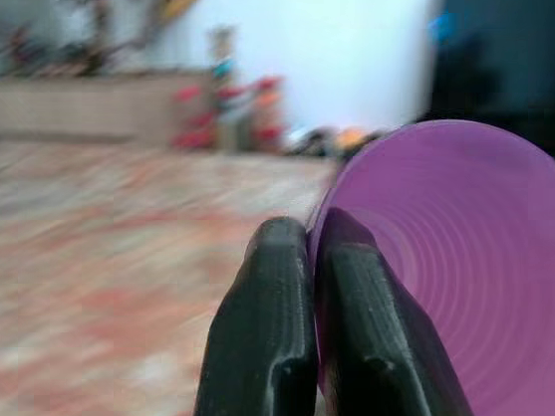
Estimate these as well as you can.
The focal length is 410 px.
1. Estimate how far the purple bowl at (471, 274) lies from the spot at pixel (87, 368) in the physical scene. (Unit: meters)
0.315 meters
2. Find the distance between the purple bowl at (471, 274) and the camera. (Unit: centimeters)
12.9 centimeters
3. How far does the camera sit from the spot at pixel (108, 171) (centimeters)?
84.9 centimeters
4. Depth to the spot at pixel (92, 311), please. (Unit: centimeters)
39.5 centimeters
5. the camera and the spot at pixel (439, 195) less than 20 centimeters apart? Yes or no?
yes
